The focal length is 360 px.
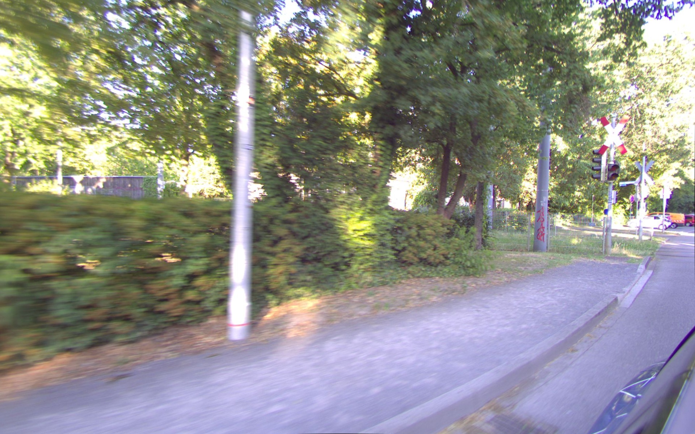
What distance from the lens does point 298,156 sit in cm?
459

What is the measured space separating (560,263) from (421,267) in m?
4.74

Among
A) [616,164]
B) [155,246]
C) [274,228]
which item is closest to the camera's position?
[155,246]

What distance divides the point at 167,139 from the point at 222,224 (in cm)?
470

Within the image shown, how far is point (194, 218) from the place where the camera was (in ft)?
11.8

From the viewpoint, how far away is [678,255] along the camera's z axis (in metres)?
12.1

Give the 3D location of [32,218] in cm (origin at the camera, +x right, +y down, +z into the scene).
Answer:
(-229, 4, 265)

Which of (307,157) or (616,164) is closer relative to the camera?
(307,157)

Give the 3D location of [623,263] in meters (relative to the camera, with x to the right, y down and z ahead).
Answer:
(7.69, 1.33, 9.86)

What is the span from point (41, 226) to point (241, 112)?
6.03 ft

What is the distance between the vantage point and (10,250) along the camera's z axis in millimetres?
2635

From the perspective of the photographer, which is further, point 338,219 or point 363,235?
point 363,235

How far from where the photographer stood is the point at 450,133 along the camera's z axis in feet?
21.7

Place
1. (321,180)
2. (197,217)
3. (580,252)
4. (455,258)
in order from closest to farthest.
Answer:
(197,217) < (321,180) < (455,258) < (580,252)

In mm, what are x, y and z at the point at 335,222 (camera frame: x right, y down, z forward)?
(-111, 132, 5043)

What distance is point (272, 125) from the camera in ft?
15.9

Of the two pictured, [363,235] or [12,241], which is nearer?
[12,241]

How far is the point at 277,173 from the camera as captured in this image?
493 centimetres

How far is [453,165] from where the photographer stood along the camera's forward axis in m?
8.76

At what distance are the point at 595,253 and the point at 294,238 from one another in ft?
36.3

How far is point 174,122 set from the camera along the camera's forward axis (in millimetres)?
7779

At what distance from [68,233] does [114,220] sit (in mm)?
447

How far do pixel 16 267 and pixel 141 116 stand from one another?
5.77 m
